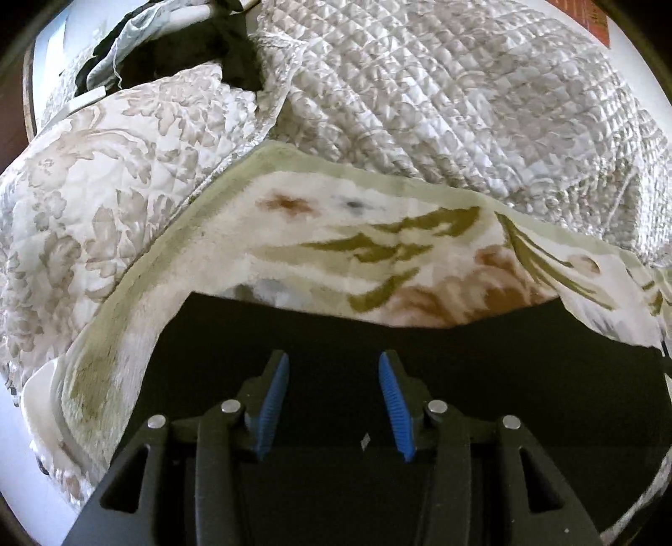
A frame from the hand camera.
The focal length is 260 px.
Of the two, pixel (207, 293) and pixel (153, 441), which one is farther back? Answer in a sentence.
Depth comparison of pixel (207, 293) and pixel (153, 441): the farther is pixel (207, 293).
Can you estimate how far pixel (326, 251) is from pixel (516, 317)? Answer in a sentence.
The estimated distance from pixel (326, 251) to pixel (516, 317) is 7.0 inches.
Which is further off, pixel (231, 269) or pixel (305, 444)? Answer in a sentence.
Of pixel (231, 269) and pixel (305, 444), the one sitting further away is pixel (231, 269).
What's the camera's distance to pixel (326, 251)? Answer in a sentence.
By my estimate, pixel (326, 251) is 9.0 inches from the camera.
For this image, determine the depth of pixel (375, 394). Answer in a sentence.
Pixel (375, 394) sits 5.4 inches from the camera.
Give me the depth of pixel (516, 317). Answer in a sentence.
The camera is separated from pixel (516, 317) by 6.9 inches.
Next, the distance between pixel (207, 293) and pixel (153, 441). Answer in a sentence.
The distance of pixel (207, 293) from pixel (153, 441) is about 5.4 inches.
